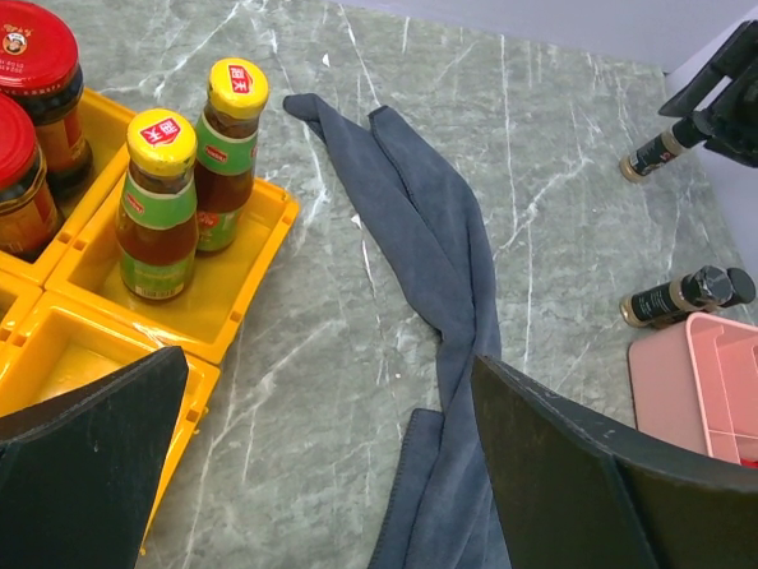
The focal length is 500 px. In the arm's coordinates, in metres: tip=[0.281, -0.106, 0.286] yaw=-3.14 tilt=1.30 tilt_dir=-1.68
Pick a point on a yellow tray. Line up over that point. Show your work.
Yellow tray: at (200, 322)
Spot straight below the gripper: (213, 451)
Error right in the image ≈ -0.023 m
Error up in the image ≈ 0.101 m
Image right, in the arm's axes = (cos(yaw), sin(yaw)) = (cos(-3.14), sin(-3.14)) = (-1.000, -0.002)
Image up, in the arm's axes = (-sin(yaw), cos(yaw)) = (0.002, -1.000)
Move = error right × image right + error up × image up = -0.023 × (-1.000, -0.002) + 0.101 × (0.002, -1.000) = (0.023, -0.101) m
New position = tip + move = (0.281, -0.106) + (0.023, -0.101) = (0.304, -0.207) m
Distance to move = √(0.023² + (-0.101)²) = 0.104 m
Lined up to begin with (within 0.02 m)? 0.104 ≥ 0.02, so no
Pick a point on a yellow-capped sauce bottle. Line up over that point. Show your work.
Yellow-capped sauce bottle: at (158, 235)
Spot straight below the gripper: (213, 451)
Error right in the image ≈ -0.060 m
Error up in the image ≈ 0.110 m
Image right, in the arm's axes = (cos(yaw), sin(yaw)) = (cos(-3.14), sin(-3.14)) = (-1.000, -0.002)
Image up, in the arm's axes = (-sin(yaw), cos(yaw)) = (0.002, -1.000)
Move = error right × image right + error up × image up = -0.060 × (-1.000, -0.002) + 0.110 × (0.002, -1.000) = (0.060, -0.110) m
New position = tip + move = (0.281, -0.106) + (0.060, -0.110) = (0.341, -0.216) m
Distance to move = √(0.060² + (-0.110)²) = 0.125 m
Lined up to begin with (within 0.02 m)? 0.125 ≥ 0.02, so no
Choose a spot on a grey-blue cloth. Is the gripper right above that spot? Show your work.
Grey-blue cloth: at (439, 554)
Spot straight below the gripper: (213, 451)
Error right in the image ≈ 0.186 m
Error up in the image ≈ -0.073 m
Image right, in the arm's axes = (cos(yaw), sin(yaw)) = (cos(-3.14), sin(-3.14)) = (-1.000, -0.002)
Image up, in the arm's axes = (-sin(yaw), cos(yaw)) = (0.002, -1.000)
Move = error right × image right + error up × image up = 0.186 × (-1.000, -0.002) + (-0.073) × (0.002, -1.000) = (-0.186, 0.073) m
New position = tip + move = (0.281, -0.106) + (-0.186, 0.073) = (0.095, -0.033) m
Distance to move = √((-0.186)² + 0.073²) = 0.200 m
Lined up (within 0.02 m)? 0.200 ≥ 0.02, so no
